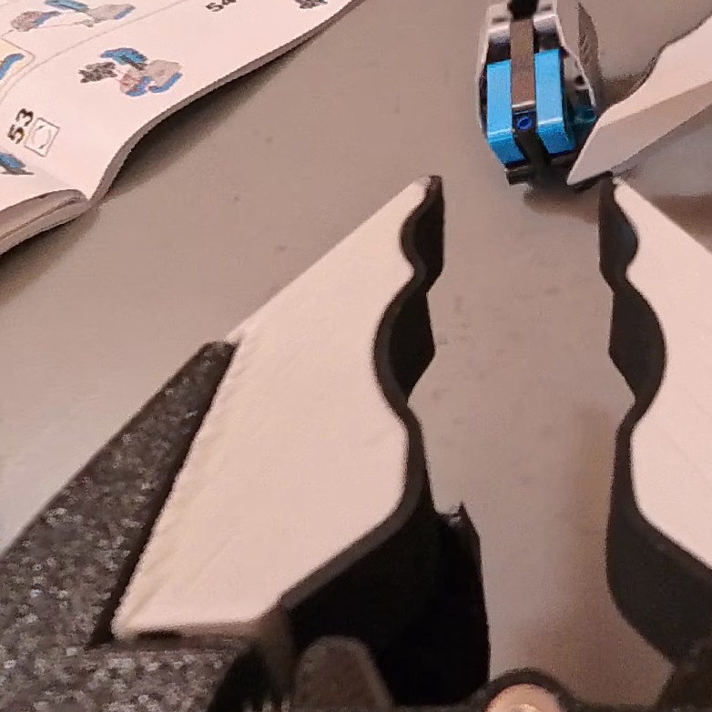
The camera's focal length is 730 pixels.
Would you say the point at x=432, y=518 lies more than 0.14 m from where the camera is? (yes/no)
No.
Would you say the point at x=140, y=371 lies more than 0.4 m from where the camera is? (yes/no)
No.
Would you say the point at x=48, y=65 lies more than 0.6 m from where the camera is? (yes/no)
No.
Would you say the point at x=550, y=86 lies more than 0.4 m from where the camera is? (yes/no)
No.
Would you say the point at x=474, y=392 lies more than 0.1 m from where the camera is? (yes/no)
Yes.
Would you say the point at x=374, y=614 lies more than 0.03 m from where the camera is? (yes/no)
Yes.
